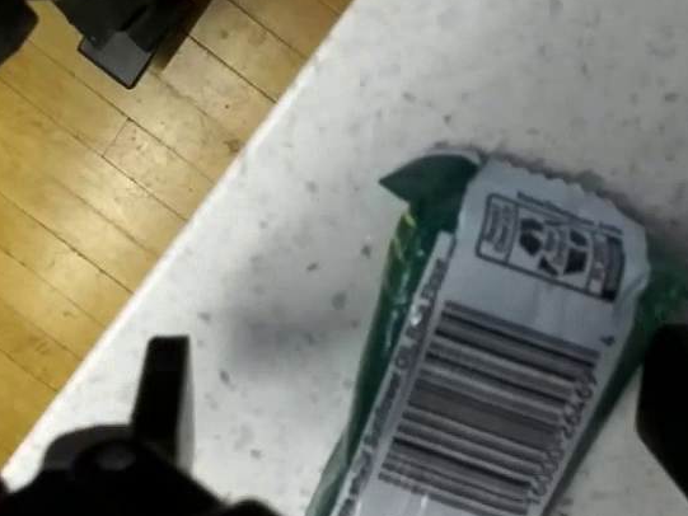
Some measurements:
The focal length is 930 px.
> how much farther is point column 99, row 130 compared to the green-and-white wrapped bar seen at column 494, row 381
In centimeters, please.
About 92.0cm.
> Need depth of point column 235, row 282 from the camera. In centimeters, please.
About 17.3cm.
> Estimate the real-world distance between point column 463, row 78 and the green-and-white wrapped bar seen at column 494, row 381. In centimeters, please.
About 5.1cm.
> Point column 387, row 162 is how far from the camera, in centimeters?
About 16.5cm.
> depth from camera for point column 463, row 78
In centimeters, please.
About 16.0cm.
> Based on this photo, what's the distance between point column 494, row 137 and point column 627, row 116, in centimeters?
About 2.2cm.
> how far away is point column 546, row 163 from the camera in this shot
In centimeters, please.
About 16.3cm.
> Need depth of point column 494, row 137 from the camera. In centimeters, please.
About 16.2cm.
